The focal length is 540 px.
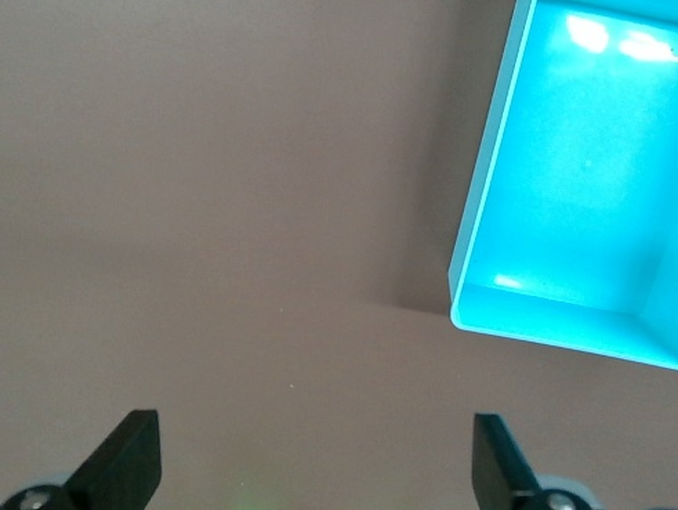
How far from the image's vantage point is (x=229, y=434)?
66.1 centimetres

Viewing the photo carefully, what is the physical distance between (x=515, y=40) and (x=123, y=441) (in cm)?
44.4

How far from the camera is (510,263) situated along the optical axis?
0.575 metres

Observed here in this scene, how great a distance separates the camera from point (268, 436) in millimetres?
658

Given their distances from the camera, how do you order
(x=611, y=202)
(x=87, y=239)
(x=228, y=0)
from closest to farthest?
(x=228, y=0)
(x=611, y=202)
(x=87, y=239)

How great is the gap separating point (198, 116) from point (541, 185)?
36.4cm

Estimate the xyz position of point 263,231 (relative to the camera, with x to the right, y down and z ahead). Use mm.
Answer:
(-82, -26, 581)

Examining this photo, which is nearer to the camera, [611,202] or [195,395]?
[611,202]

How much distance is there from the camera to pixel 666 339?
1.739 feet

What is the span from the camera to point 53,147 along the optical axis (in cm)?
56.8

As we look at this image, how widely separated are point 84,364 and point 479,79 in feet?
1.800

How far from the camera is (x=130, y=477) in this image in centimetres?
13.5

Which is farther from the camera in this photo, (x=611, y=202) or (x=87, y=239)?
(x=87, y=239)

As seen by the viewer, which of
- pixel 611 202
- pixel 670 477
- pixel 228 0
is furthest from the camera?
pixel 670 477

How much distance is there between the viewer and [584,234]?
560 mm

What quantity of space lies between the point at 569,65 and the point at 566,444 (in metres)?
0.435

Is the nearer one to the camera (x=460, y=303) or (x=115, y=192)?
(x=460, y=303)

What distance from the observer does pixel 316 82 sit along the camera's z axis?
20.91 inches

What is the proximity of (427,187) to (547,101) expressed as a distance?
0.147 metres

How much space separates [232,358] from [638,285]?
463 millimetres

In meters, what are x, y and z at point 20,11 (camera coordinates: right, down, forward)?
(-0.318, -0.243, 0.529)

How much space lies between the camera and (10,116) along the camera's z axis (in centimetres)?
56.1

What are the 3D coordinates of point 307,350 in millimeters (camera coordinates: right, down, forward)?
(-36, 109, 621)
